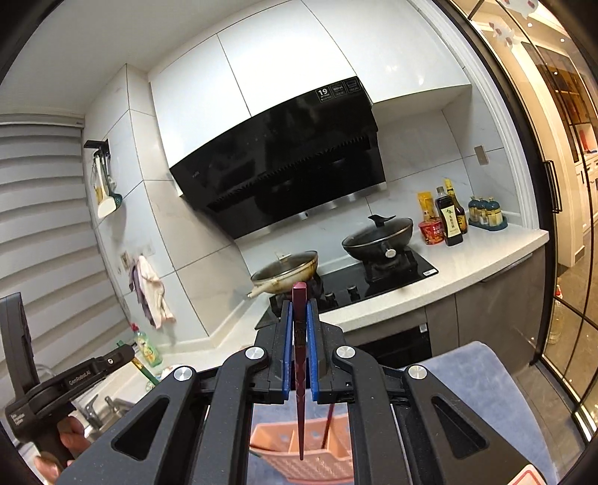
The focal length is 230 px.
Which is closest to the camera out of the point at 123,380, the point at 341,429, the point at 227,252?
the point at 341,429

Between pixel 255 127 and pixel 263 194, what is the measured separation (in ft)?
1.219

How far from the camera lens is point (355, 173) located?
104.1 cm

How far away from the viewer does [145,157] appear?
2.547 feet

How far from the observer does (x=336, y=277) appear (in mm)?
1142

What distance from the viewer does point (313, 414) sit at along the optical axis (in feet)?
1.465

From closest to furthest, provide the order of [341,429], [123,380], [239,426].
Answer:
[239,426], [341,429], [123,380]

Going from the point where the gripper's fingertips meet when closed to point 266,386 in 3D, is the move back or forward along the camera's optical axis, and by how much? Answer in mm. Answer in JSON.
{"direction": "back", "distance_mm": 66}

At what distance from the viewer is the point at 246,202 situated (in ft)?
3.698

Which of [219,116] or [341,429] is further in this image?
[219,116]

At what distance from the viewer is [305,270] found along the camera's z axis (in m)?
0.939

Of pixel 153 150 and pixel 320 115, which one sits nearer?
pixel 320 115

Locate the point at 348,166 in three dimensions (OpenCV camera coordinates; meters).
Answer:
(0.224, -0.394, 1.017)

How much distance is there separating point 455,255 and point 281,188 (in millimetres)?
842

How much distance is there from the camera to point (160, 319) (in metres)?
0.802

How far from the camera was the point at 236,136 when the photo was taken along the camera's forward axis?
82.3cm

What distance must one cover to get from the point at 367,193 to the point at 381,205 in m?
0.113

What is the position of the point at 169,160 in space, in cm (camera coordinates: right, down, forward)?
(-61.2, -42.1, 89.5)

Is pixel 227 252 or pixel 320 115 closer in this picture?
pixel 320 115

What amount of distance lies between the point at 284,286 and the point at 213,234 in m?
0.501

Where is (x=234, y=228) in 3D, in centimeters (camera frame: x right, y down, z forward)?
(-36.2, -12.0, 122.7)

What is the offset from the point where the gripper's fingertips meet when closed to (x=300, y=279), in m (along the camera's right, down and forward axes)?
(-0.002, 0.081, 0.804)

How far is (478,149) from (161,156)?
5.062 feet

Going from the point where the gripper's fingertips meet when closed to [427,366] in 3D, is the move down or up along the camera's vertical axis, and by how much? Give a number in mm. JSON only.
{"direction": "down", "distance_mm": 237}

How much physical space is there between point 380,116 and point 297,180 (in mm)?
512

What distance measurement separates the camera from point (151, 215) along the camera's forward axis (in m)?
0.767

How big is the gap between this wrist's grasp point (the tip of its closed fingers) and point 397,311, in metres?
0.649
